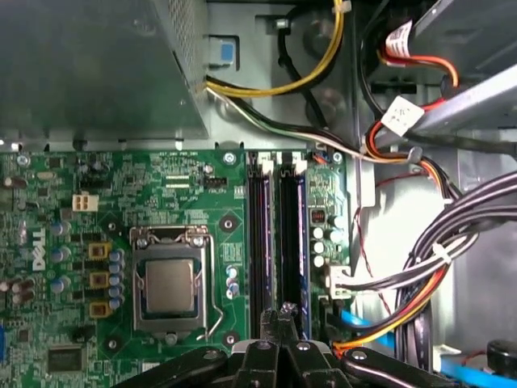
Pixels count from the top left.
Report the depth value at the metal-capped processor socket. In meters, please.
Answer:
approximately 0.202 metres
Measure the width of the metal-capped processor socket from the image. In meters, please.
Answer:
approximately 0.030 metres
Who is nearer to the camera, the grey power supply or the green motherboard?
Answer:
the grey power supply
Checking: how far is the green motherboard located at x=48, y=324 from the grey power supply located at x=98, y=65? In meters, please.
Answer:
approximately 0.176 metres
